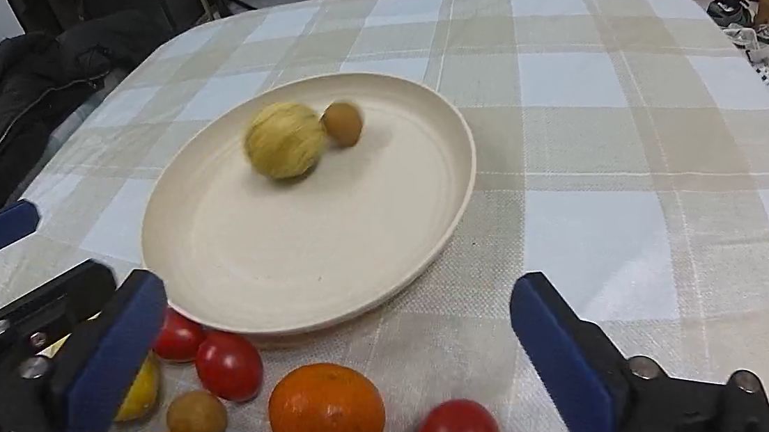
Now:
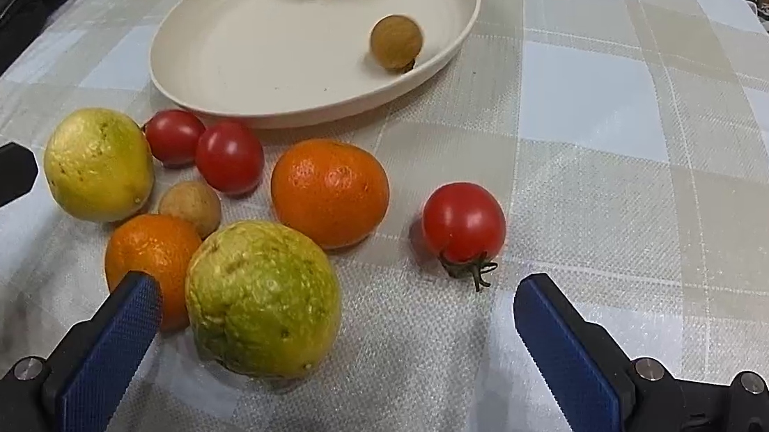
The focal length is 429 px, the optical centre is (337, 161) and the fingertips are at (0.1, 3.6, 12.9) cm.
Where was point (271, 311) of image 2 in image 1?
out of view
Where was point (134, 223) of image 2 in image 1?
out of view
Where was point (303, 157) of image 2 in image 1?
[297, 391]
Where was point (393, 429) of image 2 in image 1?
out of view
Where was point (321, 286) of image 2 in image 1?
out of view
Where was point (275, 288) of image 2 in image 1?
out of view
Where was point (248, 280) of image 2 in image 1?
out of view
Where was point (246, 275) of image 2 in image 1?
out of view
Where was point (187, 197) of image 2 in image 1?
[191, 416]
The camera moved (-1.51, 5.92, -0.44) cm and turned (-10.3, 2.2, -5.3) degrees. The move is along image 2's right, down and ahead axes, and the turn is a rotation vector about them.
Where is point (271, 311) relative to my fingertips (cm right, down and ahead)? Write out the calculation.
Match in image 1: out of view, so can't triangulate
Estimated depth ≈ 11.4 cm
Right of the camera ≈ -1.9 cm
Down from the camera ≈ 4.2 cm
From the fingertips = (right, down, depth) − fingertips = (-1.9, 4.2, 11.4) − (0.1, 3.6, 12.9) = (-2.0, 0.6, -1.5) cm
Is that point where the fingertips would close? yes
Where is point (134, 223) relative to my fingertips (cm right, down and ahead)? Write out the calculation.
Match in image 1: out of view, so can't triangulate
Estimated depth ≈ 15.0 cm
Right of the camera ≈ -7.8 cm
Down from the camera ≈ 2.4 cm
From the fingertips = (right, down, depth) − fingertips = (-7.8, 2.4, 15.0) − (0.1, 3.6, 12.9) = (-7.9, -1.2, 2.1) cm
Is that point where the fingertips would close? no
